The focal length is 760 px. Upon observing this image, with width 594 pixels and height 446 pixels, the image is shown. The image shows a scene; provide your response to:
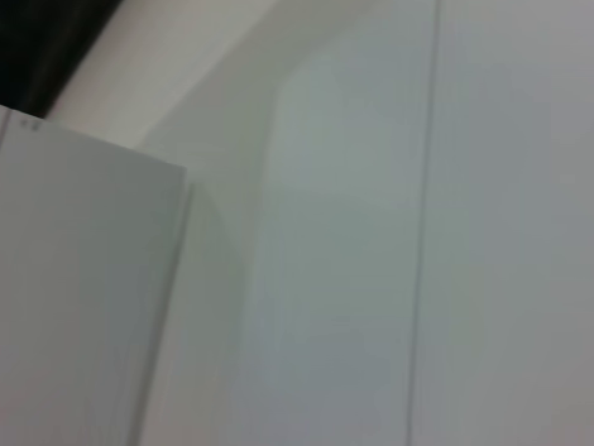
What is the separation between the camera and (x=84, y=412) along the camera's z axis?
123.2 centimetres

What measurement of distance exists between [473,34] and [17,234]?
81.3cm

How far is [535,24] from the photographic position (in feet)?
2.326

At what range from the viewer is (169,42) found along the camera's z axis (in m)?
1.722

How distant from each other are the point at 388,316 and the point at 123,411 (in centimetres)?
65.7

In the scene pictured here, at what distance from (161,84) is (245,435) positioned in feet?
3.170

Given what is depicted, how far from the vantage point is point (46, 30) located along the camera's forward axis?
268.2 cm

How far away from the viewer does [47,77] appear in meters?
2.576

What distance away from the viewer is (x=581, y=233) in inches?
23.25

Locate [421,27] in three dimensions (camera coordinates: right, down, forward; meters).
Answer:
(0.141, -0.221, 0.869)

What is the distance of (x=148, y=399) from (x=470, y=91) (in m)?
0.775

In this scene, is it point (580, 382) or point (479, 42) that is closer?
point (580, 382)

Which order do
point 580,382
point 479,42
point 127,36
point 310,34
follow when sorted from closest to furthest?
point 580,382 < point 479,42 < point 310,34 < point 127,36

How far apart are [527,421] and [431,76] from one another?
39.6 cm

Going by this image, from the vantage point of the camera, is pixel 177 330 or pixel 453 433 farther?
pixel 177 330

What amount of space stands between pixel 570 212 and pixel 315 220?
15.43 inches

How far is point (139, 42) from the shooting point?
194.7 centimetres

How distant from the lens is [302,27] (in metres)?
1.150

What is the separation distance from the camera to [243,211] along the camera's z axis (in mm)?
1144

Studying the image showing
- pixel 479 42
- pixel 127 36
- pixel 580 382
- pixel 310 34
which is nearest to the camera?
pixel 580 382

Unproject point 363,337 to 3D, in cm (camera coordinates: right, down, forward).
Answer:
(6.9, 11.9, 78.7)

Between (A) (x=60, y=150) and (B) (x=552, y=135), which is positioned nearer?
(B) (x=552, y=135)

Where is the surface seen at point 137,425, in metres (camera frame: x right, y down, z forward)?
(-0.259, 0.329, 1.250)
